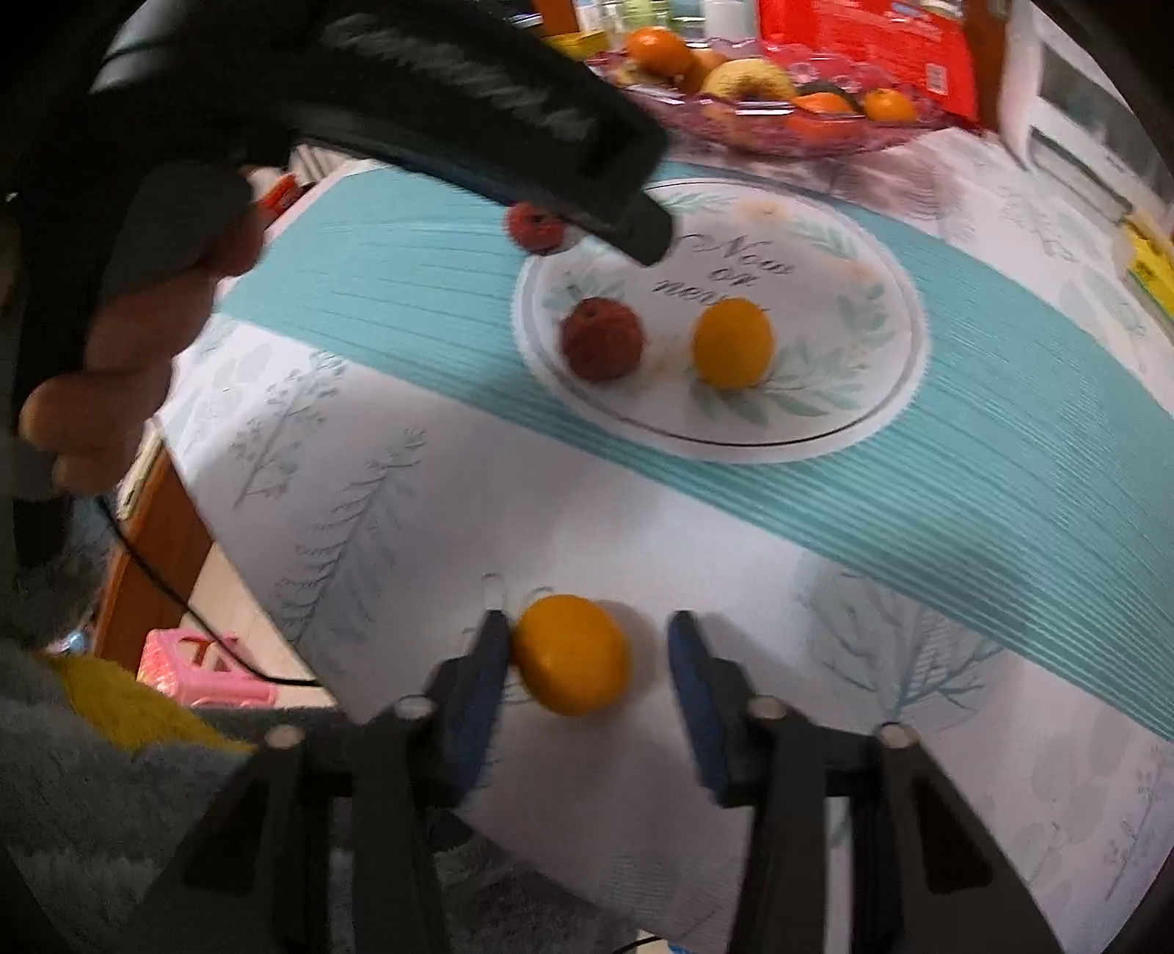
Looking at the picture, what's the actual width of the red fruit @ (602, 338)? Measure in centimetres. Around 3.2 centimetres, I'd say.
How far is the red fruit @ (602, 338) located from the orange fruit @ (731, 343)? Measure in centimetres. Roughly 4.6 centimetres.
If I'm looking through this camera, how far away is the red fruit @ (602, 338)? Measure in centimetres. Depth: 15.3 centimetres.
